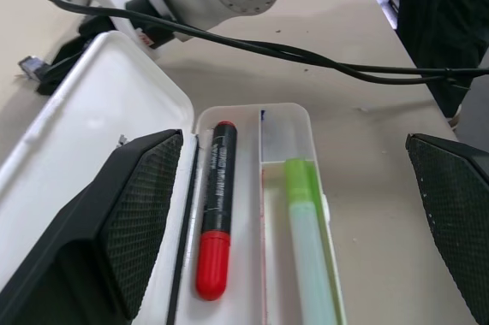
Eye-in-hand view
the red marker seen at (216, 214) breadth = 1.7 centimetres
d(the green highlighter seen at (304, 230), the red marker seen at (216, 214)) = 5.1 centimetres
